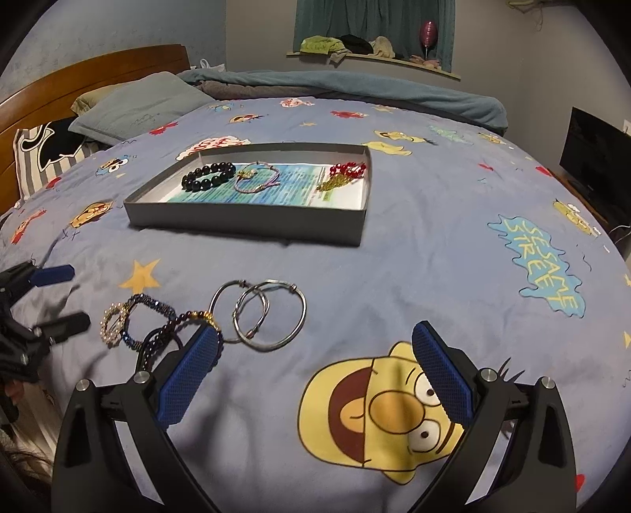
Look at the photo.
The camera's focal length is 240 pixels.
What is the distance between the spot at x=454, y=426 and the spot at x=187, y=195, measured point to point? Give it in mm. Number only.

380

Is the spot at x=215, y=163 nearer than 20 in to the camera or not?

yes

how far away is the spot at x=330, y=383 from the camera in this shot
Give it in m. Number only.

0.126

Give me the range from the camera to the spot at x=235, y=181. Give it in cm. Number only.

32.3

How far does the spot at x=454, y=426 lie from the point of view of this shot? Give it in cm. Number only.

10.0

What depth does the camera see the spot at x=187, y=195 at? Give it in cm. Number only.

30.2

